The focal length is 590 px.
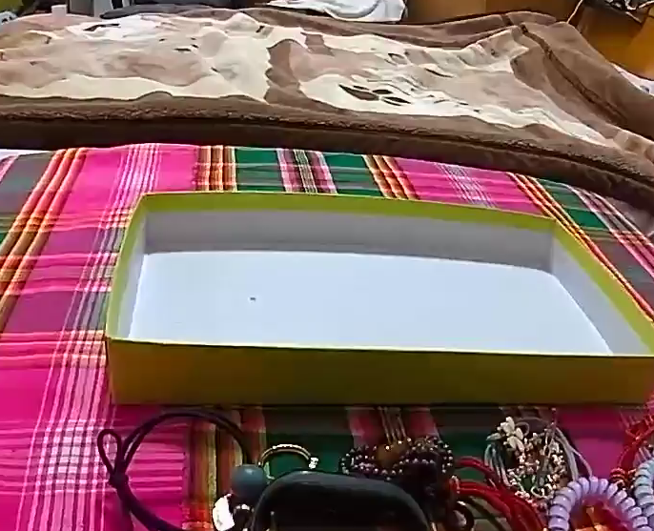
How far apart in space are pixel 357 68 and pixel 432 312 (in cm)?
103.3

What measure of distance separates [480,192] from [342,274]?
210 mm

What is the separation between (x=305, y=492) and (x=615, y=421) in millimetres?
177

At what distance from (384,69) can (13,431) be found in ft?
4.020

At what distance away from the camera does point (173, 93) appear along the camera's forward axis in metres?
0.860

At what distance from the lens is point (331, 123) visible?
25.83 inches

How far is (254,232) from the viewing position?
0.360 m

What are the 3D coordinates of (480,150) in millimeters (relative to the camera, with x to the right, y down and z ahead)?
(180, -141, 672)

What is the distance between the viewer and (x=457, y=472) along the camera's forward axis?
0.747ft

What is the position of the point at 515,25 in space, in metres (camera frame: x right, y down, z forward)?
(0.655, -0.852, 1.844)

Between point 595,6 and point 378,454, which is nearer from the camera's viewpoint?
point 378,454

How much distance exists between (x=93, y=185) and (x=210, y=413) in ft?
0.860

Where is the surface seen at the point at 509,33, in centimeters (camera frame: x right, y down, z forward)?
(60.0, -77.7, 175.6)

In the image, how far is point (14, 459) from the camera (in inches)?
7.72

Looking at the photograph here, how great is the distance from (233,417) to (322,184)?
10.37 inches

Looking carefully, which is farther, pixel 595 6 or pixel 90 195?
pixel 595 6

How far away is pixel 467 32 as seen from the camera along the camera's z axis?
192.7cm

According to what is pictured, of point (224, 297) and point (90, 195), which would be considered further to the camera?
point (90, 195)

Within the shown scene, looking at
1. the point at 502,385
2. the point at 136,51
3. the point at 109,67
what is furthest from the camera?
the point at 136,51

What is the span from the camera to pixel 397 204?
1.226 ft

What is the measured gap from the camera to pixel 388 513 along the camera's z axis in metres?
0.192

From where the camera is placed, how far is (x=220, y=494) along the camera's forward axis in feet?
0.653

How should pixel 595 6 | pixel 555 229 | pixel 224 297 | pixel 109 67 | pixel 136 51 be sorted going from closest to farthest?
pixel 224 297 < pixel 555 229 < pixel 109 67 < pixel 136 51 < pixel 595 6
